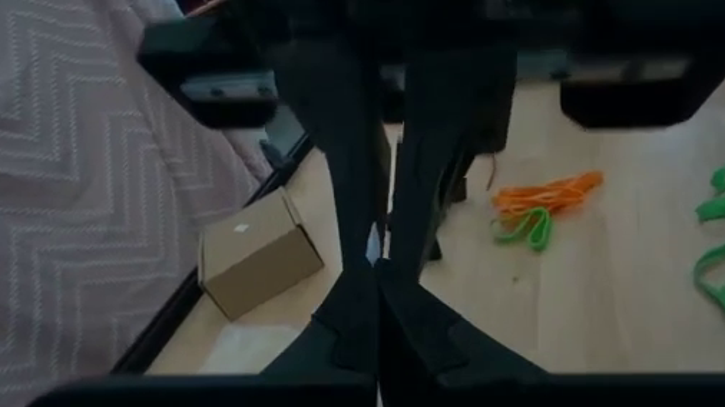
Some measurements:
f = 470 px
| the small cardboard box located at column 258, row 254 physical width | 10 centimetres. |
